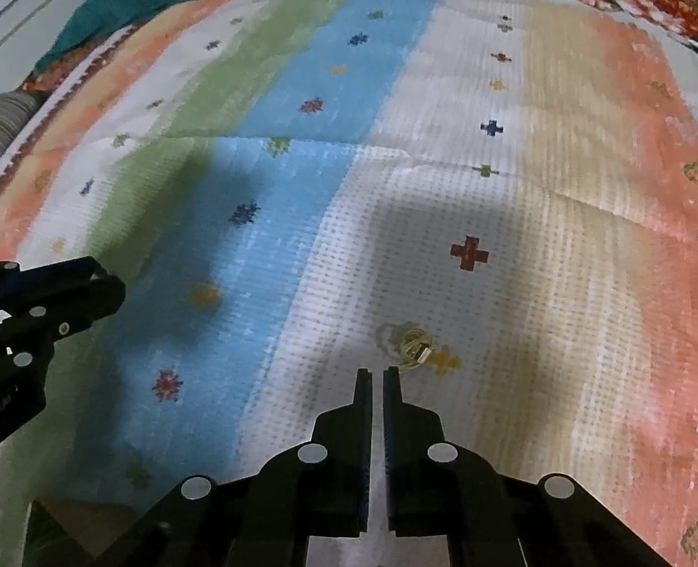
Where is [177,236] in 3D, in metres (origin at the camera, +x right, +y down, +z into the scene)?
(-0.117, -0.032, 0.233)

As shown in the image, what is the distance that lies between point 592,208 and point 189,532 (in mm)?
244

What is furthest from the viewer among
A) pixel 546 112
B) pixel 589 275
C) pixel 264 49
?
pixel 264 49

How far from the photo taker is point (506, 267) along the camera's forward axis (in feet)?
0.60

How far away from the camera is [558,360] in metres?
0.16

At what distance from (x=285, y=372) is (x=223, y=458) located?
57mm

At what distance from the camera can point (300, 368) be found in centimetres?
18.1

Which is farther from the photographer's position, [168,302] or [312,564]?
[168,302]

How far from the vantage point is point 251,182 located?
24.2 cm

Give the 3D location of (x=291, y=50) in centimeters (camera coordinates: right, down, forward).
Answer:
(-6.3, -23.7, 32.3)

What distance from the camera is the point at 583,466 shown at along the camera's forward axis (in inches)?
5.35

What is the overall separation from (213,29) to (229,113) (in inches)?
9.03

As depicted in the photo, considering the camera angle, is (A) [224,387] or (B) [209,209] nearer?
(A) [224,387]

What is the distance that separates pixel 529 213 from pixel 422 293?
8.1 cm

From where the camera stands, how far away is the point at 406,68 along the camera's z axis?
28.0 centimetres

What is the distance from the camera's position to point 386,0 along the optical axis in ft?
1.17

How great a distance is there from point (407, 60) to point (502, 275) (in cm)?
22.2

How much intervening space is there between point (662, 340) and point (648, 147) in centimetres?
16.8

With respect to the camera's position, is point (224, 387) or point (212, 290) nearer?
point (224, 387)

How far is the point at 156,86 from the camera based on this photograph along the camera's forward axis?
13.38 inches

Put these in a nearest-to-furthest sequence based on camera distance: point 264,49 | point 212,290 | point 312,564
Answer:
point 312,564 → point 212,290 → point 264,49

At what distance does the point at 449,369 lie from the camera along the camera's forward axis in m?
0.17

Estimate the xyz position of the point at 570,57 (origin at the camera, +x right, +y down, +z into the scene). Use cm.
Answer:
(21.5, -23.0, 27.2)
